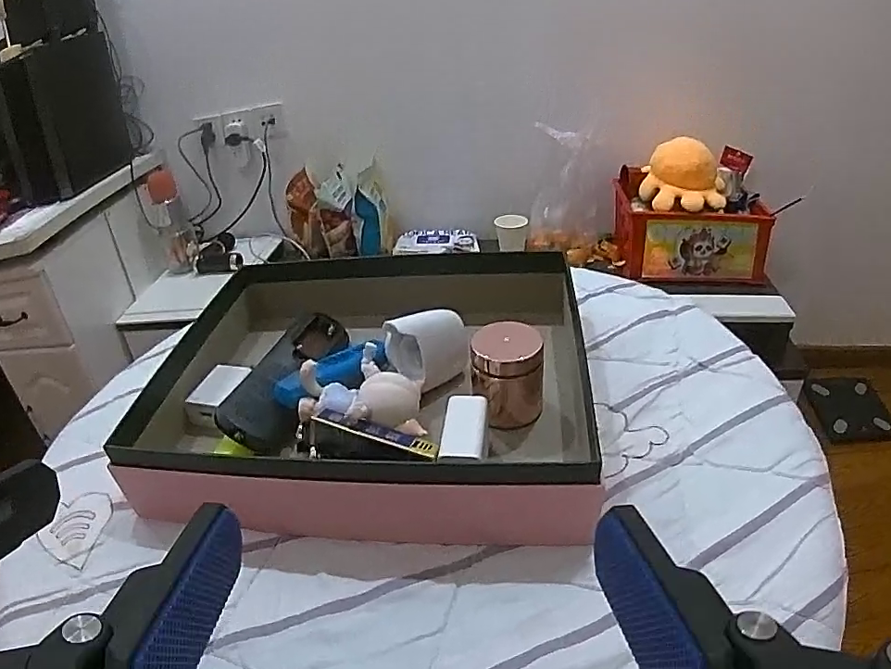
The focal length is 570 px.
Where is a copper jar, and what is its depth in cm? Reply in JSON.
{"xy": [507, 372], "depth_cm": 33.7}
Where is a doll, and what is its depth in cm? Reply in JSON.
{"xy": [378, 397], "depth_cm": 34.5}
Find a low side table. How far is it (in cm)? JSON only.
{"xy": [703, 286], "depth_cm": 109.7}
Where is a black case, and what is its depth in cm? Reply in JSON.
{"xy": [257, 402], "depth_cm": 36.7}
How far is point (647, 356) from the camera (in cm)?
40.6
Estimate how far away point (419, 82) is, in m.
1.181
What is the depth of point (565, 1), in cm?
102.4
